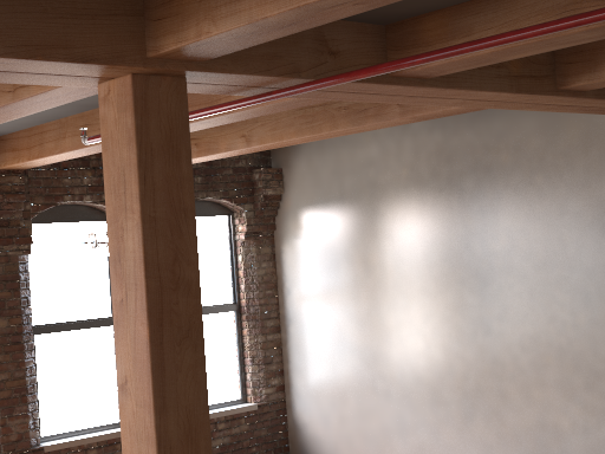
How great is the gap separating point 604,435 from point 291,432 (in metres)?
3.85

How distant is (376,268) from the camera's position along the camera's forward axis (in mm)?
10053

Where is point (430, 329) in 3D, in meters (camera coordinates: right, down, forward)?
(1.17, 0.93, 9.56)

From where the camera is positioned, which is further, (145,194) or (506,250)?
(506,250)

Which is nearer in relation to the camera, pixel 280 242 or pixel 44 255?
pixel 44 255

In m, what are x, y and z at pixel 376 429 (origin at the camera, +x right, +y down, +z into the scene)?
(0.72, 1.96, 10.15)

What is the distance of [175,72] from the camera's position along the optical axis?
181 inches

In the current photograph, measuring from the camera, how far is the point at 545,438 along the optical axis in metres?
8.66

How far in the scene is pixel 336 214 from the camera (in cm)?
1045

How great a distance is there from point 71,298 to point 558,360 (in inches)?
175

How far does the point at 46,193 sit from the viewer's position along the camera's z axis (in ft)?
31.0

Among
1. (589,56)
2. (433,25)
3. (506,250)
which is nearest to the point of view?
(433,25)

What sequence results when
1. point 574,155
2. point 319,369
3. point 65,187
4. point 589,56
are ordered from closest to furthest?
point 589,56, point 574,155, point 65,187, point 319,369

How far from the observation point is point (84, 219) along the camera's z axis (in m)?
9.90

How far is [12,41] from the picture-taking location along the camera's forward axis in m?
4.04

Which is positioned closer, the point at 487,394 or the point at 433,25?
the point at 433,25

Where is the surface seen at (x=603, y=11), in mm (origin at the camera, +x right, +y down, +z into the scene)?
(1077, -772, 3733)

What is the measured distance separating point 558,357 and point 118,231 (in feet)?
16.2

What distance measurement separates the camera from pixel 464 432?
930 centimetres

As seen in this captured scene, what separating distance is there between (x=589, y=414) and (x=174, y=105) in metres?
5.06

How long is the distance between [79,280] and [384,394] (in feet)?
10.1

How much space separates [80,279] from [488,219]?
3.83 m

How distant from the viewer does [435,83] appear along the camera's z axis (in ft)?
18.5
